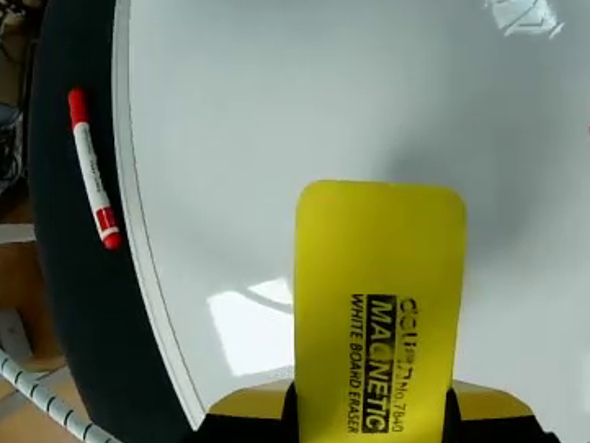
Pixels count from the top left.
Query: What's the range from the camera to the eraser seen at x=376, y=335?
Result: 9.0 cm from the camera.
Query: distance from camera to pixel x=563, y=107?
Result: About 17.9 cm.
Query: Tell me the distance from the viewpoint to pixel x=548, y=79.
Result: 18.1 cm.
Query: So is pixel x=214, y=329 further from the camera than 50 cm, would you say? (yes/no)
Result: no
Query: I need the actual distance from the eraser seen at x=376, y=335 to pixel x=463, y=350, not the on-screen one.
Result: 14.2 cm or so.
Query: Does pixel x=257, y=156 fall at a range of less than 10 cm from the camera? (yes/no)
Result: no
